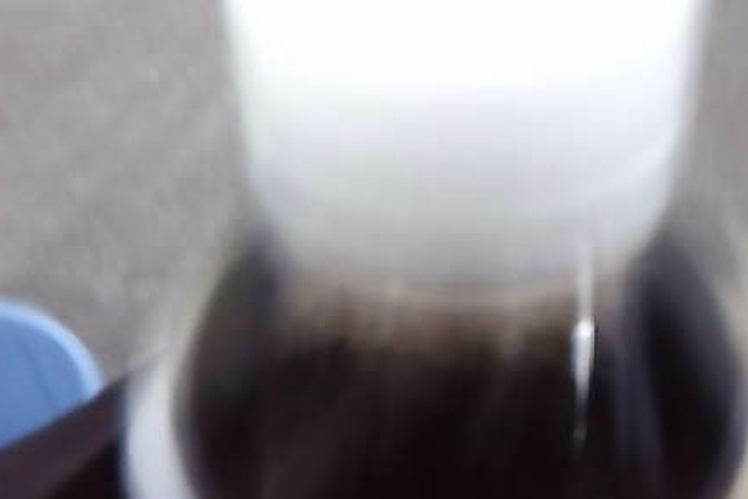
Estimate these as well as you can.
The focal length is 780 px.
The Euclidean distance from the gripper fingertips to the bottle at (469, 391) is 0.169 m.
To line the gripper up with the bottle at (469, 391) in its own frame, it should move 0.002 m to the right and 0.112 m down.
